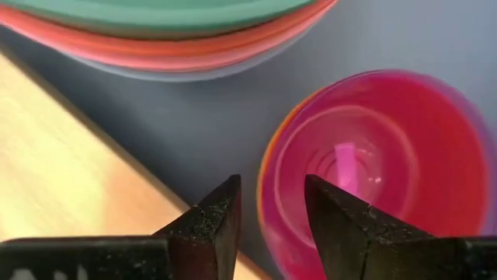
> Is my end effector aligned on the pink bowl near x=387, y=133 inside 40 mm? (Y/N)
N
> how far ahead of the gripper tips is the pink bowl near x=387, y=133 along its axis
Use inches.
1.1
